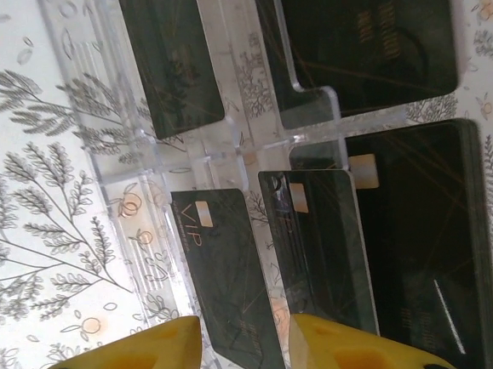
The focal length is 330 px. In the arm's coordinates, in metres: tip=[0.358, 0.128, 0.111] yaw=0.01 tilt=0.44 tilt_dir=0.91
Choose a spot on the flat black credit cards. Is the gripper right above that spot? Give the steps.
Flat black credit cards: at (223, 281)
Where the gripper would land: (209, 275)
Gap right in the image ≈ 0.005 m
Gap up in the image ≈ -0.001 m
Image right, in the arm's axes = (cos(yaw), sin(yaw)) = (cos(0.01), sin(0.01)) = (1.000, 0.010)
Image up, in the arm's axes = (-sin(yaw), cos(yaw)) = (-0.010, 1.000)
Move = gap right × image right + gap up × image up = 0.005 × (1.000, 0.010) + (-0.001) × (-0.010, 1.000) = (0.005, -0.001) m
New position = tip + move = (0.358, 0.128) + (0.005, -0.001) = (0.363, 0.127) m
Distance to move = √(0.005² + (-0.001)²) = 0.005 m
Lined up (within 0.02 m)? 0.005 < 0.02, so yes
